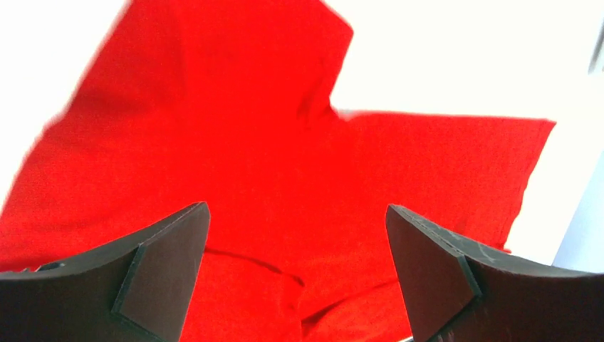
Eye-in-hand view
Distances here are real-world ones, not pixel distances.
Measured point to point, the spot at pixel [419, 13] and the spot at pixel [427, 228] are 24 cm apart.
The photo places the spot at pixel [419, 13] at a depth of 28 cm.
The distance from the camera to the spot at pixel [258, 177] is 26 cm.
Comparing how far the spot at pixel [427, 228] and the spot at pixel [98, 33] are from the camera, the farther is the spot at pixel [98, 33].
The spot at pixel [446, 182] is at a depth of 38 cm.
The distance from the spot at pixel [467, 102] to the spot at pixel [98, 33] is 35 cm.
From where the picture was taken, the spot at pixel [467, 102] is about 35 cm away.
